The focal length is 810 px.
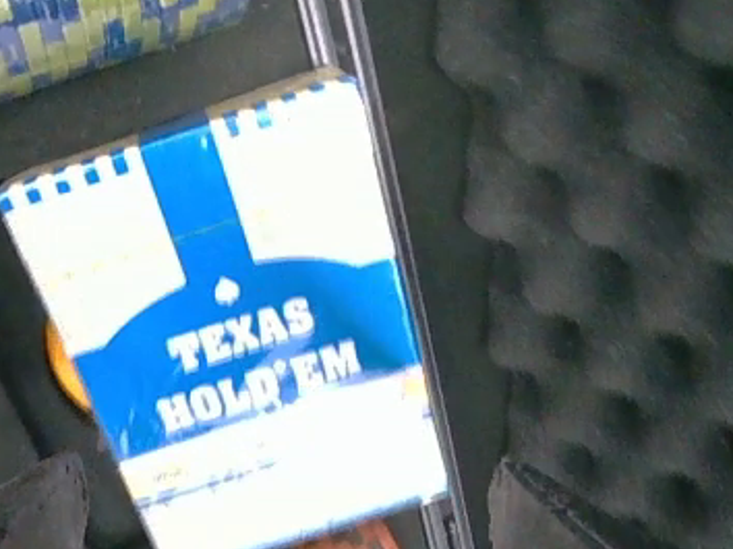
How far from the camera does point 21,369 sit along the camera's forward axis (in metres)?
0.156

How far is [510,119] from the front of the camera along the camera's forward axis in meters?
0.158

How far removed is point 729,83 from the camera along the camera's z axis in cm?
13.1

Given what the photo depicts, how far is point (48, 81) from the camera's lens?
136 millimetres

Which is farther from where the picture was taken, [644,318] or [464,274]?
[464,274]

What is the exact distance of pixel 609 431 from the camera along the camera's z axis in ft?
0.586

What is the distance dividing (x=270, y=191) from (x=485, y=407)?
0.266ft

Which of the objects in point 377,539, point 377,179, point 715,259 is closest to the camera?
point 715,259

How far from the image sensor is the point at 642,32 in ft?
0.450

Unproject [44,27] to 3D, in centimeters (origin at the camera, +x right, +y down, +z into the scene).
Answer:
(-5.0, -3.8, 12.6)

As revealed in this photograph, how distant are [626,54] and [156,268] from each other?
8.7cm

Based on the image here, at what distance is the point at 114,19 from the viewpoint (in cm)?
13.2

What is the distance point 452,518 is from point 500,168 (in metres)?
0.094

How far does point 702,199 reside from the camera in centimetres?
14.0

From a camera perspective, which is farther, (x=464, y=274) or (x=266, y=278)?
(x=464, y=274)

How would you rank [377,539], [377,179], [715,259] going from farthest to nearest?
[377,539]
[377,179]
[715,259]

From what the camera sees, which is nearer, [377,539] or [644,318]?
[644,318]

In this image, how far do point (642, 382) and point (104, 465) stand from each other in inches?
4.60

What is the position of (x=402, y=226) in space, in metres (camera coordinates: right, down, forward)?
(0.007, -0.009, 0.172)

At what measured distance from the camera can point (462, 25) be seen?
0.519 feet

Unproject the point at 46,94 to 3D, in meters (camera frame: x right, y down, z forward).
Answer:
(-0.056, -0.031, 0.141)
